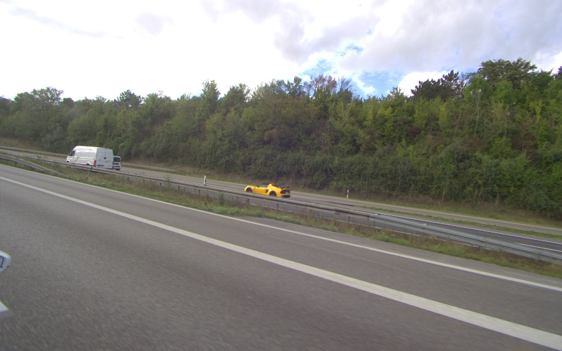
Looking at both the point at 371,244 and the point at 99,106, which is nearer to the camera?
the point at 371,244

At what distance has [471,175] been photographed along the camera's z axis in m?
32.3

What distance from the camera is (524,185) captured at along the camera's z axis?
30.0 metres

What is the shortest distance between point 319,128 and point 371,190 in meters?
16.4

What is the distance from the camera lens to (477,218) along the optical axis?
2486 centimetres

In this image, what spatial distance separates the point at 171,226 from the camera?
7.68 m

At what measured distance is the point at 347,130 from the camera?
1632 inches

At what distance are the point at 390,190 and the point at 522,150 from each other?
18.8 metres

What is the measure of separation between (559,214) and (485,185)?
6.40 m

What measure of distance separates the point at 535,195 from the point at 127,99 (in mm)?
86489

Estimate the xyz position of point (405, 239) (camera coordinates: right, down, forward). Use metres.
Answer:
(5.03, 2.21, 11.75)

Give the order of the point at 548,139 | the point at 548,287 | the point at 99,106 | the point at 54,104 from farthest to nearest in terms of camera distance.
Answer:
1. the point at 54,104
2. the point at 99,106
3. the point at 548,139
4. the point at 548,287

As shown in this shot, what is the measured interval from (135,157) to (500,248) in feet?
190

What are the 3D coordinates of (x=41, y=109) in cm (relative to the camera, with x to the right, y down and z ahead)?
(-6138, -1809, 7353)

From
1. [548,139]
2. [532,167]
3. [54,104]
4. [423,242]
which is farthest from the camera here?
[54,104]

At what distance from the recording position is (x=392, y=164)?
36397 millimetres

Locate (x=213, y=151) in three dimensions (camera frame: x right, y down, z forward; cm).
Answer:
(-1111, -502, 4652)

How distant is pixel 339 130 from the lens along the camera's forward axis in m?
42.9

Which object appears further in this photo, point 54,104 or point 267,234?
point 54,104

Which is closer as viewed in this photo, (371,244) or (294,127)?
(371,244)

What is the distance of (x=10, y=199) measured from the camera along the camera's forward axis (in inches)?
328

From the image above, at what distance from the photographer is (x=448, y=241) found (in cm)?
1105

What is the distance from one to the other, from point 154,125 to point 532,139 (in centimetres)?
5966
